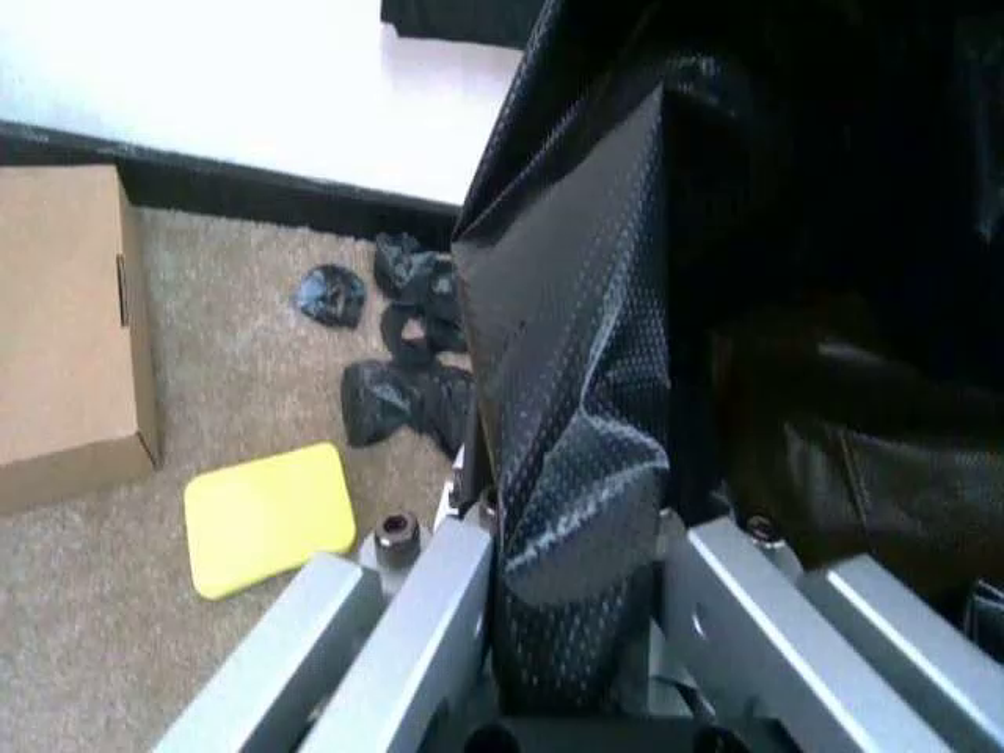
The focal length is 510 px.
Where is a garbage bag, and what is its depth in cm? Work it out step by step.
Location: (333, 291)
Endpoints: (300, 285), (361, 305)
Size in pixels = sqrt((361 - 300)**2 + (305 - 285)**2) = 64 px
Real size ~ 5.9 cm
Depth = focal length * real size / size in pixels = 510 * 5.9 / 64 = 47.0 cm
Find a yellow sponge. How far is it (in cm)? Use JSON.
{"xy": [259, 516], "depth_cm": 37.5}
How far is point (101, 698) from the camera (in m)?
0.326
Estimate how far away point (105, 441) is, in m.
0.337
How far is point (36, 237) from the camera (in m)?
0.368
